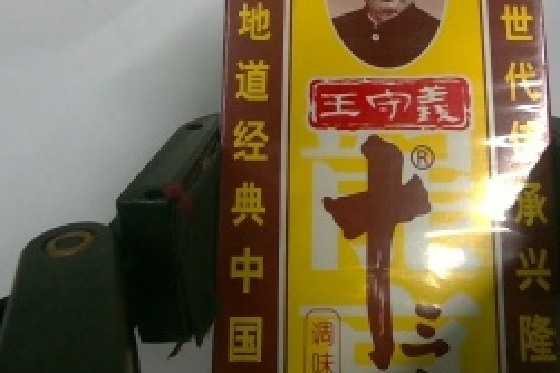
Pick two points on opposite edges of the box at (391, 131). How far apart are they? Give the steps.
Real size ~ 5.1 cm
Endpoints: (224, 131), (547, 131)
Apparent size = 547 - 224 = 323 px
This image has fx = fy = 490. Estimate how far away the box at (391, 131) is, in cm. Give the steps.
Distance from the camera = focal length * real size / apparent size = 490 * 5.1 / 323 = 7.7 cm
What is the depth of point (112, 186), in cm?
14.0
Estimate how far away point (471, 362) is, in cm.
7.1
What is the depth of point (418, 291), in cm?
7.3
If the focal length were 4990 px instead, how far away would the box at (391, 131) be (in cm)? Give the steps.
Distance from the camera = focal length * real size / apparent size = 4990 * 5.1 / 323 = 78.8 cm
